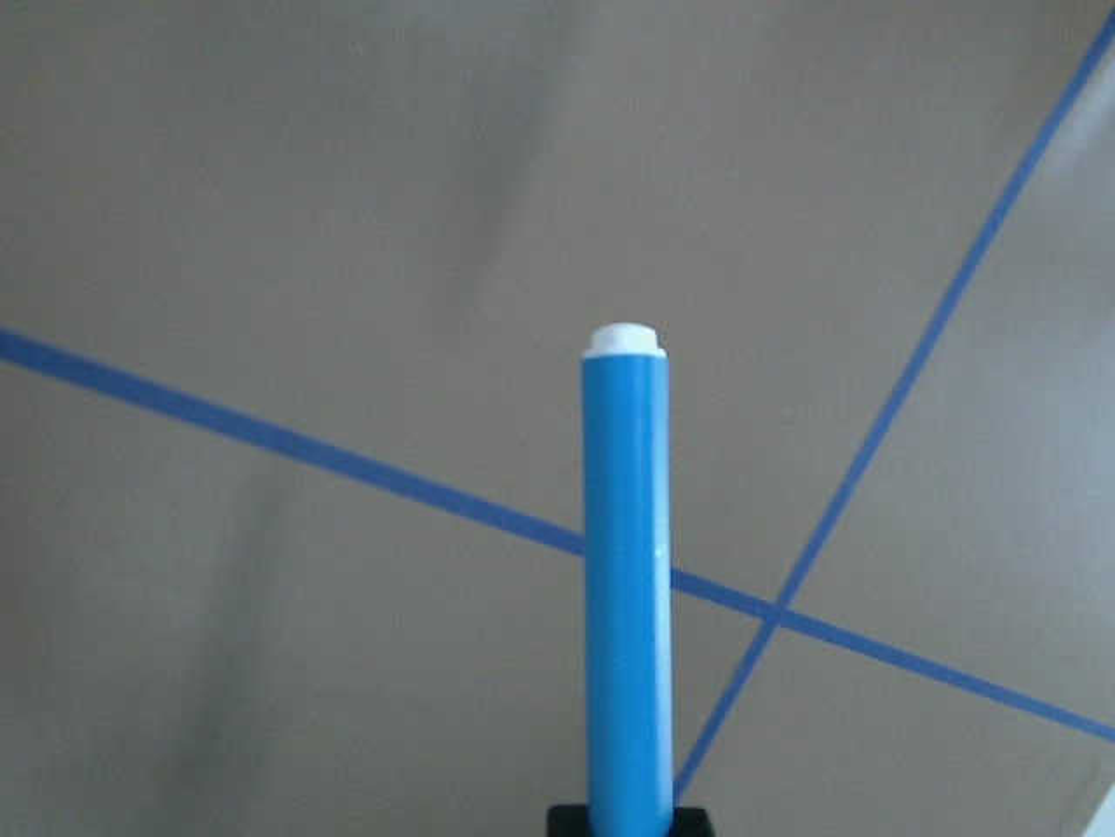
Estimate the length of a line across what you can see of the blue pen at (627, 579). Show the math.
Actual size ~ 1.3 cm
Edge pixels: (586, 580), (668, 579)
Apparent size = sqrt((668 - 586)**2 + (580 - 579)**2) = 82 px
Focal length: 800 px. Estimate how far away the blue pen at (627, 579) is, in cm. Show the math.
Depth = focal length * actual size / apparent size = 800 * 1.3 / 82 = 12.7 cm
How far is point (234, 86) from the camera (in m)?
0.26
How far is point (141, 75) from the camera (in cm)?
24.8
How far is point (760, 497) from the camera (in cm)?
38.3
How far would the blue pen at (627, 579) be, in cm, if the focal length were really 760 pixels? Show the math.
Depth = focal length * actual size / apparent size = 760 * 1.3 / 82 = 12.0 cm
